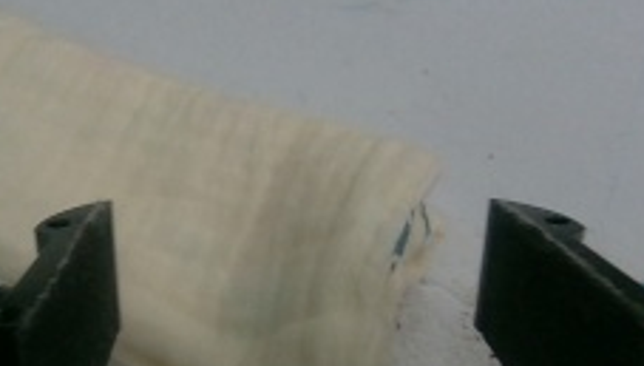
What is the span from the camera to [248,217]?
107 mm

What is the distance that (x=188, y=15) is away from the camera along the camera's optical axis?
193 millimetres

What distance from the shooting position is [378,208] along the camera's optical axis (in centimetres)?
9.9

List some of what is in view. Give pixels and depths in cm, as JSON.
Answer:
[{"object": "cloth", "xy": [63, 151], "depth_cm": 12.0}]

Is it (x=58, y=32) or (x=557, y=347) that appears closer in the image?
(x=557, y=347)

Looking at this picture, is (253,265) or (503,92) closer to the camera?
(253,265)

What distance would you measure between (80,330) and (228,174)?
4.9cm

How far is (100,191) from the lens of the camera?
112mm

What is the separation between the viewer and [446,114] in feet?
0.578

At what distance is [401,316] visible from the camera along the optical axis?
13.4 cm

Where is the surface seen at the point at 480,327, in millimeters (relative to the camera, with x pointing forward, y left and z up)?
(130, -32, -30)

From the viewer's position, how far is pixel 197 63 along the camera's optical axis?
17.9 cm

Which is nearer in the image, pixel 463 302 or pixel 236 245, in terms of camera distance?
pixel 236 245

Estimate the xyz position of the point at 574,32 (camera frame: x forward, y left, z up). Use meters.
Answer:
(0.206, -0.077, 0.046)

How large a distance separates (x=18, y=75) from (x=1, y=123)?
0.018 metres

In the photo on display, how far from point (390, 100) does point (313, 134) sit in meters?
0.060

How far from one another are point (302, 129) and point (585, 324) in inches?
2.56

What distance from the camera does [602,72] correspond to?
0.195 meters
